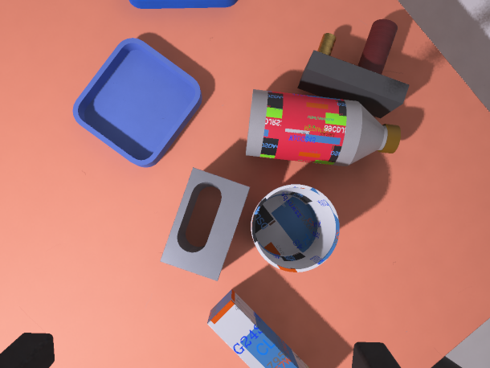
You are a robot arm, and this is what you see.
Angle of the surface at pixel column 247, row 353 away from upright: 90°
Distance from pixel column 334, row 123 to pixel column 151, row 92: 21.0 centimeters
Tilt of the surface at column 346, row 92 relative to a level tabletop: 90°
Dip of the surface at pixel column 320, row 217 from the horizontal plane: 87°
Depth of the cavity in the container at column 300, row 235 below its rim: 7.8 centimeters
